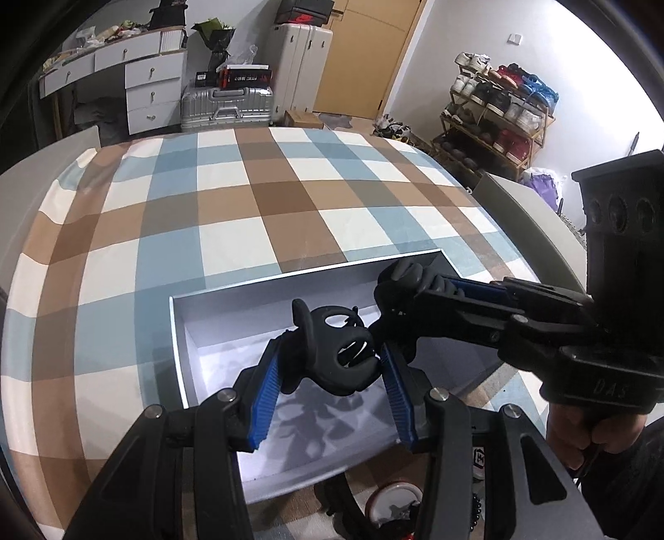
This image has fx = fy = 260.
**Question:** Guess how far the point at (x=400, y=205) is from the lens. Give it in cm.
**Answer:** 32.6 centimeters

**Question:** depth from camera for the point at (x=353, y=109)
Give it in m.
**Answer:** 1.909 meters

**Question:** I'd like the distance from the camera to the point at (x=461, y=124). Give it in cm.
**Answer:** 120.7 centimeters

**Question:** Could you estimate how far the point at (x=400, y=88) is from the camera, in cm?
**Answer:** 178.9 centimeters

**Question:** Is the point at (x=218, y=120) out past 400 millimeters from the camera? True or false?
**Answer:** true

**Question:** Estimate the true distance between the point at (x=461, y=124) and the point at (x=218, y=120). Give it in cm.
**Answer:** 139.3 centimeters

